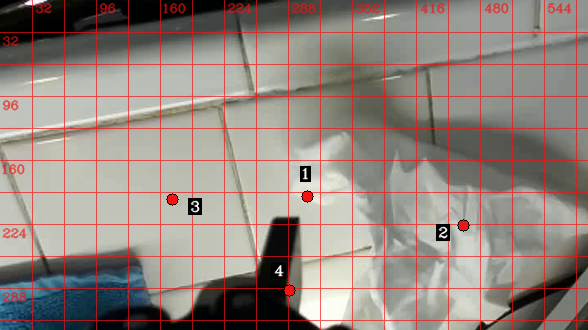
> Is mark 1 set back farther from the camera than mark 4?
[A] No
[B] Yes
B
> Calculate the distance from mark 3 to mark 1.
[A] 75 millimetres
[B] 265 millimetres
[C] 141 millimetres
A
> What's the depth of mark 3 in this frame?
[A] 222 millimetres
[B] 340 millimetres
B
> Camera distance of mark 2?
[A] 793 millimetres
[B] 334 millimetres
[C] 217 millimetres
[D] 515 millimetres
B
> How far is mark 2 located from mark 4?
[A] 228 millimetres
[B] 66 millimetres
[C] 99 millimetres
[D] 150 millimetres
A
